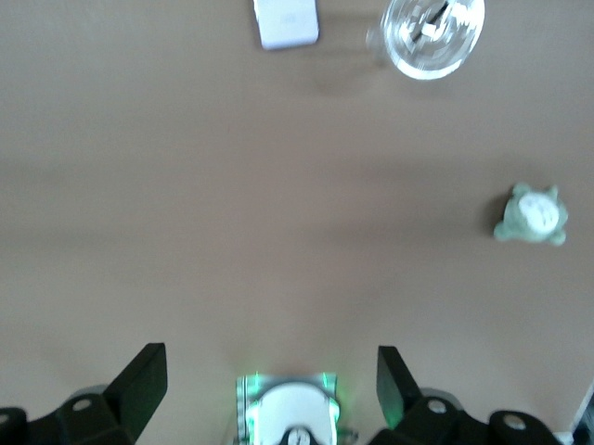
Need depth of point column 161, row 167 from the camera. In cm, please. 52.2
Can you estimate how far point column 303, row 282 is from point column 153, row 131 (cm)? 33.5
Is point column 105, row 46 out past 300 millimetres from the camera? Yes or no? Yes.
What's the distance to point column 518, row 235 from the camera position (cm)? 57.2
